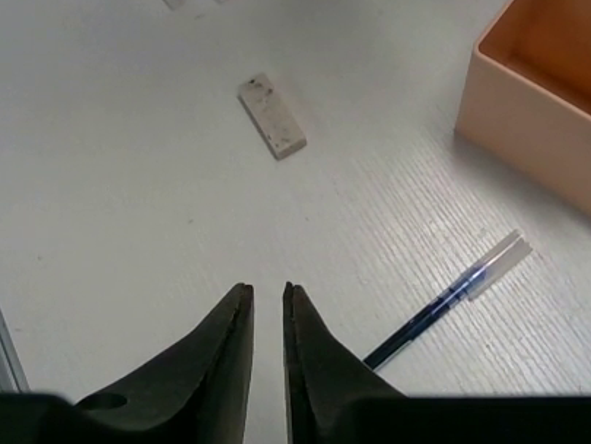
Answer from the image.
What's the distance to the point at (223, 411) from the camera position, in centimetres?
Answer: 9.4
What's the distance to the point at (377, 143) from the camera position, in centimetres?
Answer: 34.6
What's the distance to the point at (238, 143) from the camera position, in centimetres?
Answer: 36.1
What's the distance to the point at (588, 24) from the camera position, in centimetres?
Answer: 28.3
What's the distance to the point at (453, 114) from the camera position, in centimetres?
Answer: 34.3
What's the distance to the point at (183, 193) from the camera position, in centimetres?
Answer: 35.9
